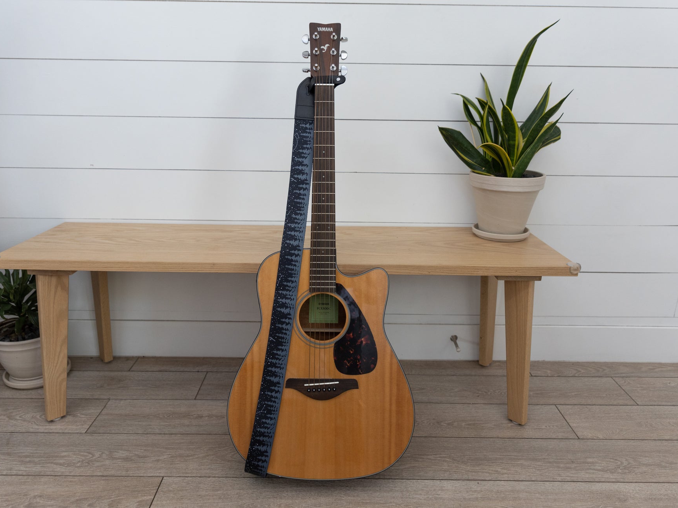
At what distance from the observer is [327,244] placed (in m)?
1.33

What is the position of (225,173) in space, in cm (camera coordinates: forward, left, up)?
(182, 40, 29)

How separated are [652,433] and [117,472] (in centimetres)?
159

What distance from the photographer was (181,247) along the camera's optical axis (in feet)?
5.17

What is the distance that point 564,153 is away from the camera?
184cm

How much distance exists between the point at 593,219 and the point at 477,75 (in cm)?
68

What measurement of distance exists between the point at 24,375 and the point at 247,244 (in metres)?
0.92

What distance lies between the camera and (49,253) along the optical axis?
1474 mm

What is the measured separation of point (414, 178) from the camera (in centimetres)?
185

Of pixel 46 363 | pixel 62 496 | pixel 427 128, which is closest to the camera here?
pixel 62 496

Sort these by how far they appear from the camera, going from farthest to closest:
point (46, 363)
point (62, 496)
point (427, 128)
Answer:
1. point (427, 128)
2. point (46, 363)
3. point (62, 496)

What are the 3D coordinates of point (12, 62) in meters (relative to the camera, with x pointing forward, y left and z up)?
(1.70, 1.09, 0.64)

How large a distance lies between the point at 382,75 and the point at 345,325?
89 centimetres

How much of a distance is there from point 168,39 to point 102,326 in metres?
1.05

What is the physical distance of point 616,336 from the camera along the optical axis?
2.04 m

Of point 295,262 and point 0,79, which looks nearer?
point 295,262

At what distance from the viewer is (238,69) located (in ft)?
5.67

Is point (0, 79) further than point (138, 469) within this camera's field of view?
Yes

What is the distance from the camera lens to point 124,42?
170 centimetres

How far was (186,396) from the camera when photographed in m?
1.76

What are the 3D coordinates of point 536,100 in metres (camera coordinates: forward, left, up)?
(1.79, -0.68, 0.53)

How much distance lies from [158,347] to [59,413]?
0.47 m

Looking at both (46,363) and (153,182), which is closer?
(46,363)
